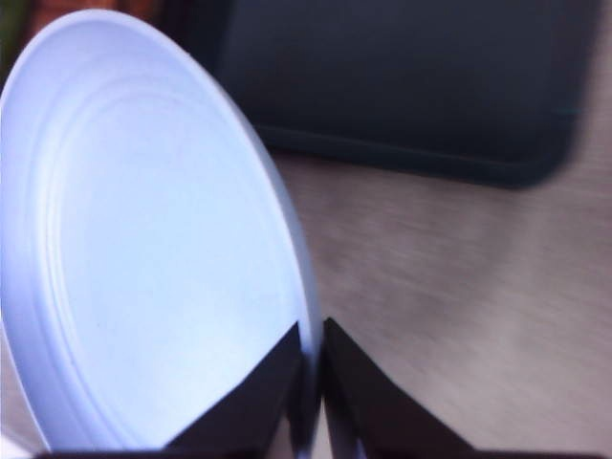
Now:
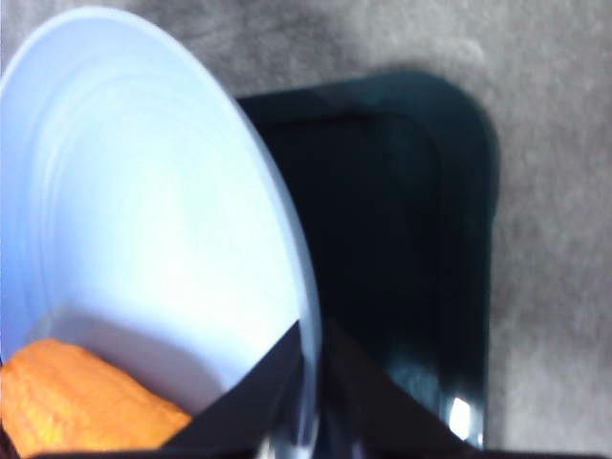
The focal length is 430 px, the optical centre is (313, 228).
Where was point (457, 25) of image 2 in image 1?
out of view
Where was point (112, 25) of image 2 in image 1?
out of view
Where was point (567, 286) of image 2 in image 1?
out of view
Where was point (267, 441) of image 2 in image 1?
on the gripper
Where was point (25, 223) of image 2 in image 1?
out of view
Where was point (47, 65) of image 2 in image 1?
out of view
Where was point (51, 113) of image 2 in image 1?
out of view
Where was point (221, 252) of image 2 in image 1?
out of view
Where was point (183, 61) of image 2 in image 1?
out of view
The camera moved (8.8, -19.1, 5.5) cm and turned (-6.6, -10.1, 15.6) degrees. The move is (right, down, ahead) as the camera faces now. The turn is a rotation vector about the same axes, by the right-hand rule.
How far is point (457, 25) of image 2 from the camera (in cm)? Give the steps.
Match in image 1: out of view, so can't triangulate
Depth by eye ≈ 11.3 cm
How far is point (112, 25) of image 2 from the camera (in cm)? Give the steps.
Match in image 1: out of view, so can't triangulate
Depth by eye ≈ 14.7 cm
